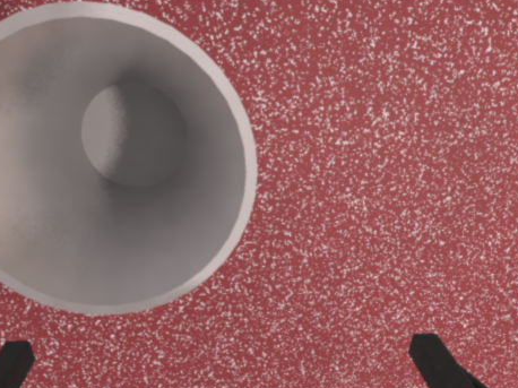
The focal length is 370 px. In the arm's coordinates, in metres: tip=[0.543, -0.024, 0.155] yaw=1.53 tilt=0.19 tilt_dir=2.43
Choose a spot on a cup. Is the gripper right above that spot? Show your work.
Cup: at (91, 157)
Going straight down, the gripper lands at: (198, 221)
Offset right in the image ~ -0.050 m
Offset up in the image ~ 0.036 m
Image right, in the arm's axes = (cos(yaw), sin(yaw)) = (cos(1.53), sin(1.53)) = (0.041, 0.999)
Image up, in the arm's axes = (-sin(yaw), cos(yaw)) = (-0.999, 0.041)
Move = offset right * image right + offset up * image up = -0.050 * (0.041, 0.999) + 0.036 * (-0.999, 0.041) = (-0.038, -0.048) m
New position = tip + move = (0.543, -0.024) + (-0.038, -0.048) = (0.505, -0.072) m
Distance to move = sqrt((-0.038)**2 + (-0.048)**2) = 0.061 m
Lined up (within 0.02 m)? 0.061 >= 0.02, so no
